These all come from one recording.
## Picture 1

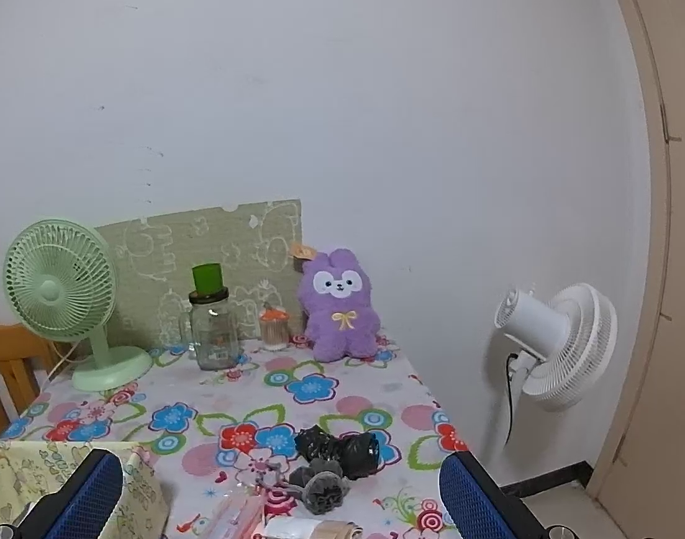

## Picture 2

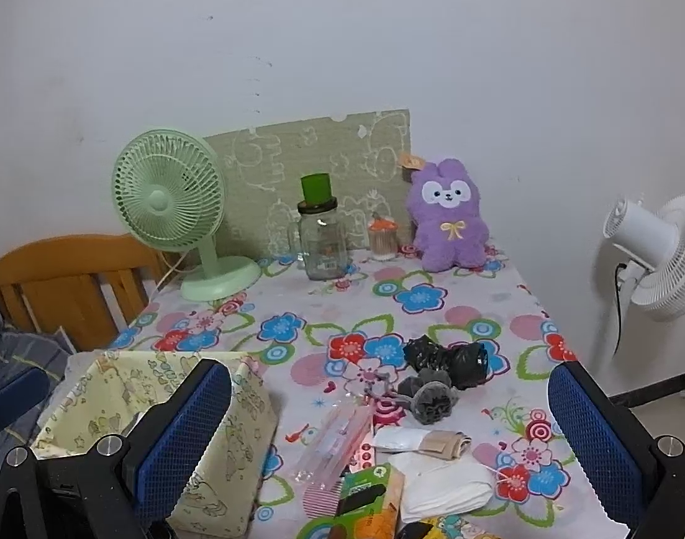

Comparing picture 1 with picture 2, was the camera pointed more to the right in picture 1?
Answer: yes
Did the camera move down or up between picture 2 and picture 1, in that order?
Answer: up
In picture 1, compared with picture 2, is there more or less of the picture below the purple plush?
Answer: less
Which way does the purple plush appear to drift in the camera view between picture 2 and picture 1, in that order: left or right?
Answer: left
